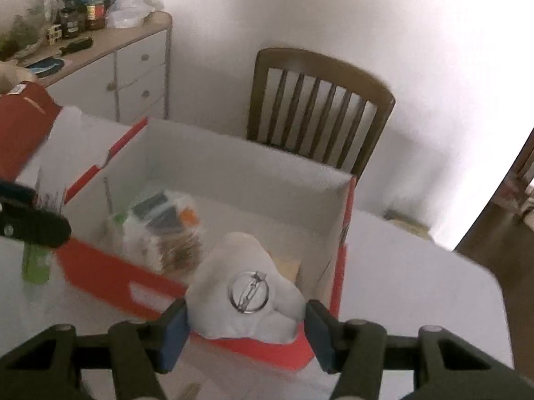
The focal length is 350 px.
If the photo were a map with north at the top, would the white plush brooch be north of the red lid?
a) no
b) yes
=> a)
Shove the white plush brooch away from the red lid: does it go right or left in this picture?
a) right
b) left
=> a)
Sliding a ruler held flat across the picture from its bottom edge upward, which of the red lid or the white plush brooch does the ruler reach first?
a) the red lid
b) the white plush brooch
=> b)
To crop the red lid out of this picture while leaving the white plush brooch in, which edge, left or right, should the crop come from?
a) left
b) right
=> a)
